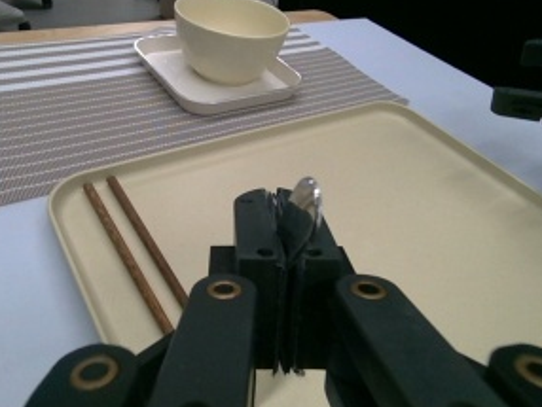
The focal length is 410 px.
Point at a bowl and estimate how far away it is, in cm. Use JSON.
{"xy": [245, 52], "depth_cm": 39.3}
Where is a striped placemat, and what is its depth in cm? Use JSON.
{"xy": [71, 110], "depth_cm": 37.1}
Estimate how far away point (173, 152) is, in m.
0.326
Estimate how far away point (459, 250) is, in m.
0.310
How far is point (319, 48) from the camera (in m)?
0.566
